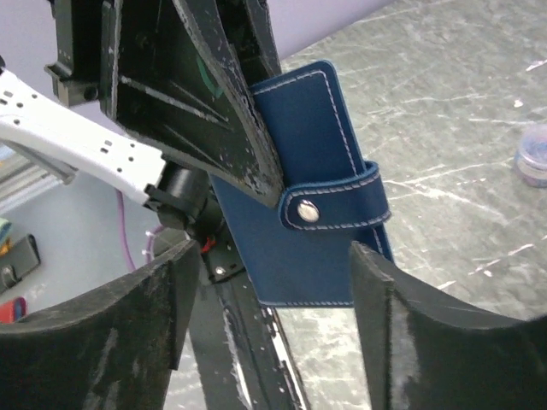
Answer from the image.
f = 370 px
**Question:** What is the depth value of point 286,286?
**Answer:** 17.9 centimetres

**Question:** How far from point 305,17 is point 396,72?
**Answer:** 20.1 centimetres

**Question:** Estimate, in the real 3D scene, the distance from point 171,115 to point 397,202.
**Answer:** 40.6 centimetres

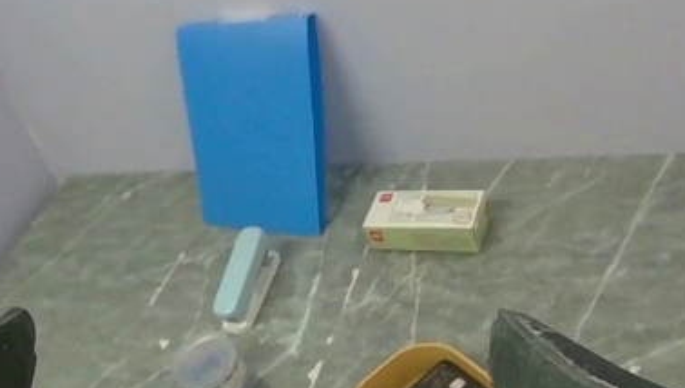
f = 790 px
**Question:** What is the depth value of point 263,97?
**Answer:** 82.9 centimetres

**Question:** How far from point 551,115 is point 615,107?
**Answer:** 5.9 centimetres

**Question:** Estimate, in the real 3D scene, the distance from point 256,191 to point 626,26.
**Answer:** 40.1 centimetres

